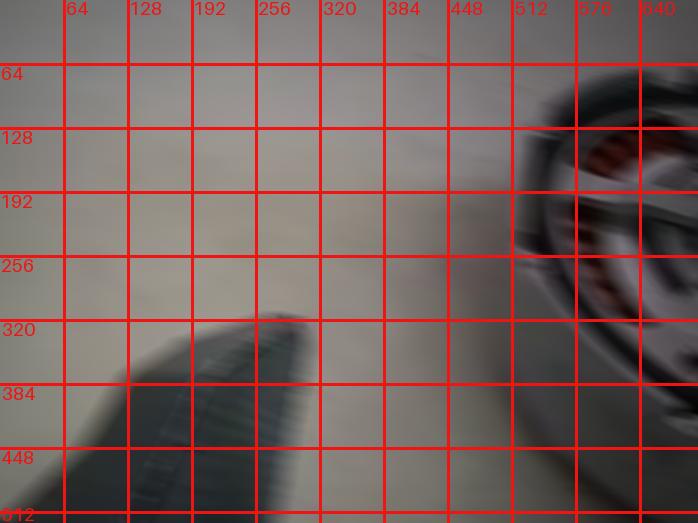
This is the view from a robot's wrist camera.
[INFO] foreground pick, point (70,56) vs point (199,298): point (199,298)
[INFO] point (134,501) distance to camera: 0.066 metres
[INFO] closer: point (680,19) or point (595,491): point (595,491)
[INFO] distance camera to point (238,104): 0.209 metres
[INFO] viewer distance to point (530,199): 0.165 metres
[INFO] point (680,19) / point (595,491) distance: 0.179 metres
